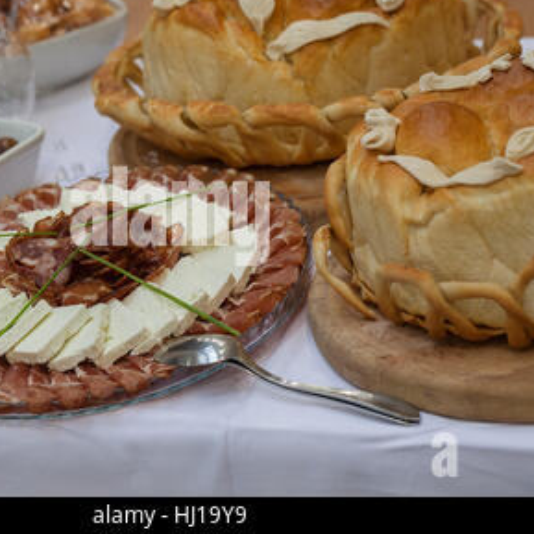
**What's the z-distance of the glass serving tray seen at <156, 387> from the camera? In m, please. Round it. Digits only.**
0.99

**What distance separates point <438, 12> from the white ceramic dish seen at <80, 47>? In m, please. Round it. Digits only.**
0.45

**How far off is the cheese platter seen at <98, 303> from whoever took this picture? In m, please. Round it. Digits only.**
1.04

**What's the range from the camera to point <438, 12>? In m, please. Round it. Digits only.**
1.24

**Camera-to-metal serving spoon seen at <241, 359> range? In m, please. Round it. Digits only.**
1.00

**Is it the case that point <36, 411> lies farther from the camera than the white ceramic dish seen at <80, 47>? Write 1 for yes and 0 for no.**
0

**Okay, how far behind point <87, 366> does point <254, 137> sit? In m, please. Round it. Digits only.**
0.21

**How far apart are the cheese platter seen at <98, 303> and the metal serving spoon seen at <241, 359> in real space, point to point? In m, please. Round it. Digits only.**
0.11

